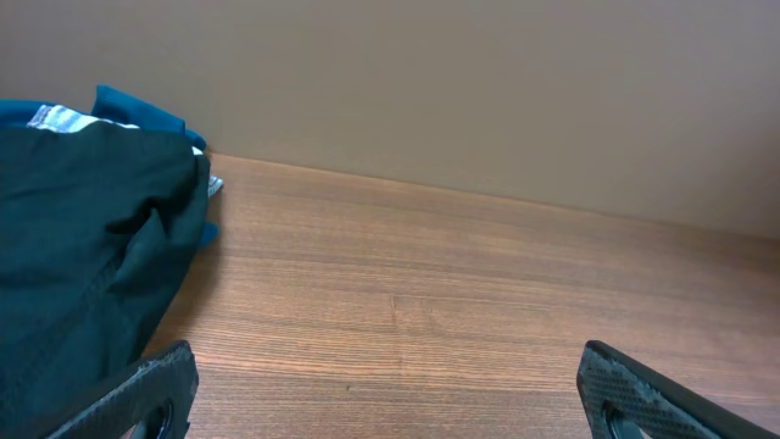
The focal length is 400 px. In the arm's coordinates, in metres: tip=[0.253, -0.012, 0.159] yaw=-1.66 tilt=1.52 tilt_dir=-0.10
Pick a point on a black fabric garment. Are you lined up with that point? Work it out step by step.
Black fabric garment: pixel (104, 184)
Spot straight below the gripper: below the picture
Error right in the picture ≈ -0.226 m
Error up in the picture ≈ 0.239 m
Picture right, in the arm's axes = (cos(yaw), sin(yaw)) = (cos(-1.66), sin(-1.66)) = (-0.089, -0.996)
Picture up, in the arm's axes = (-sin(yaw), cos(yaw)) = (0.996, -0.089)
Move = error right × picture right + error up × picture up = -0.226 × (-0.089, -0.996) + 0.239 × (0.996, -0.089) = (0.258, 0.204) m
Goal = tip + move = (0.253, -0.012) + (0.258, 0.204) = (0.511, 0.192) m
Length of the move = √(0.258² + 0.204²) = 0.329 m
Lined up (within 0.02 m)? 0.329 ≥ 0.02, so no
